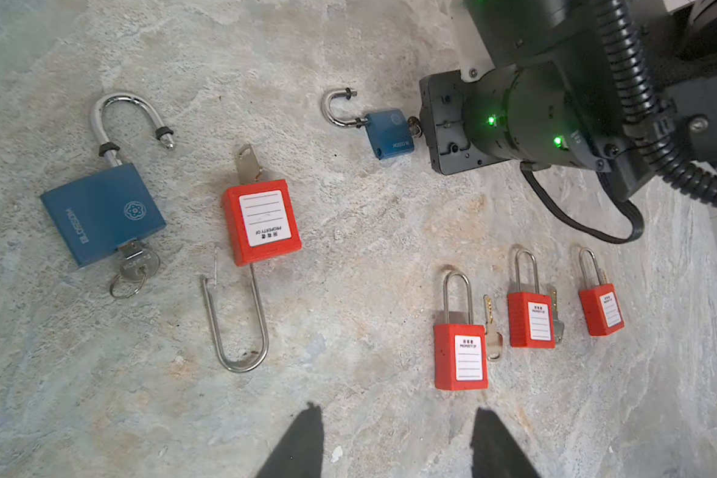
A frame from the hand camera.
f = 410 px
Q: Tell me whether the small blue padlock seen at <387, 134> needs to go down or up in the image to reach the larger blue padlock seen at <104, 213>.
A: down
Q: what side of the larger blue padlock seen at <104, 213> is the gripper on, horizontally speaking, in this image?
A: right
Q: Compared with the larger blue padlock seen at <104, 213>, is the small blue padlock seen at <387, 134> on the right or the left in the picture?
A: right
Q: Relative to where the small blue padlock seen at <387, 134> is, is the larger blue padlock seen at <104, 213> farther from the lens or closer to it?
A: closer
